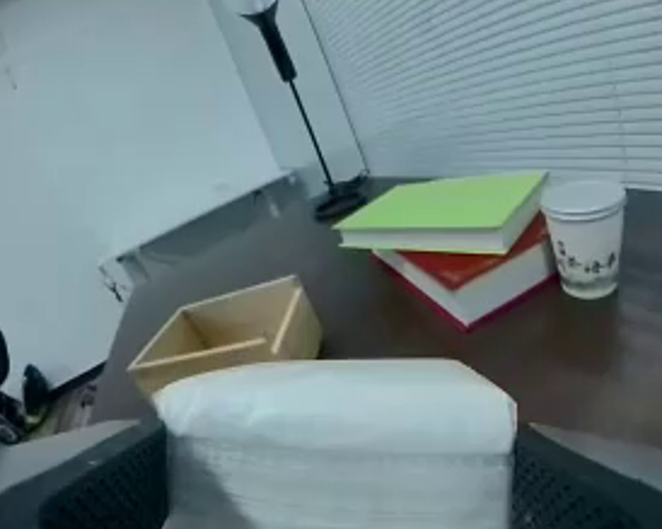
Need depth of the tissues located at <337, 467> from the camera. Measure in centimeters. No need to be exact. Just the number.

7

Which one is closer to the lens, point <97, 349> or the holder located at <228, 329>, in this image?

holder located at <228, 329>

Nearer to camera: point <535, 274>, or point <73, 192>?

point <535, 274>

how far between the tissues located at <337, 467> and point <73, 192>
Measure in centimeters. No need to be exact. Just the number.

250

